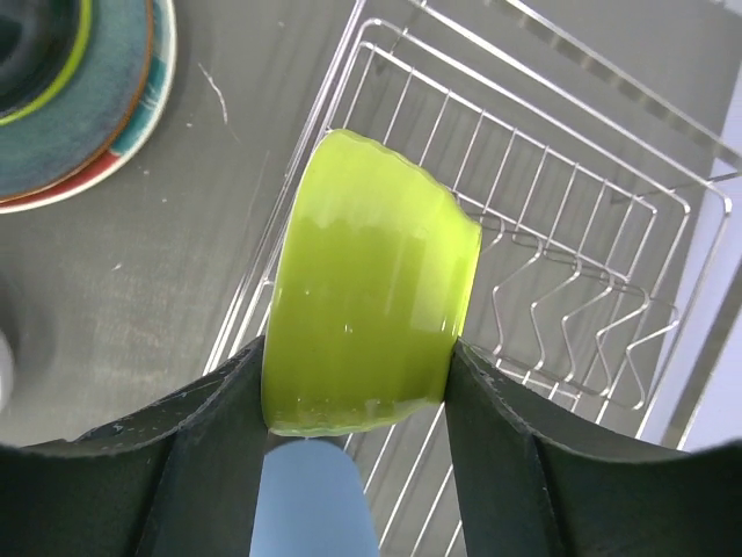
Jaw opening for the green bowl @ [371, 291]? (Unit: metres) That'd be about 0.055 metres.
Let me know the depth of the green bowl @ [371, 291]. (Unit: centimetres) Somewhere near 12.0 centimetres.
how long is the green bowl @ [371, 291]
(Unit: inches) Best guess, 3.3 inches.
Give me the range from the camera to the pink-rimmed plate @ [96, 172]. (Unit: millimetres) I'd estimate 265 millimetres.
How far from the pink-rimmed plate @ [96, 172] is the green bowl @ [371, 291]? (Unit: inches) It's about 9.0 inches.
